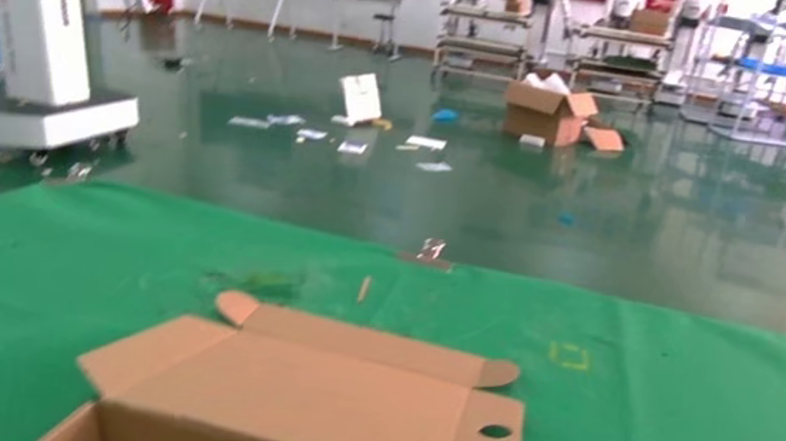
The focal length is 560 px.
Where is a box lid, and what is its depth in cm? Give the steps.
Position in the image: (291, 380)
Endpoints: (132, 337), (520, 438)
Size in the image = √((520 − 132)² + (438 − 337)²) = 401 px
Actual size ≈ 32.0 cm
Distance from the camera = focal length × actual size ÷ size in the image = 560 × 32.0 ÷ 401 = 44.7 cm
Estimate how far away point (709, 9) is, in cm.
597.7
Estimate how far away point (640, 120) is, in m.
5.828
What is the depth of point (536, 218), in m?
3.077
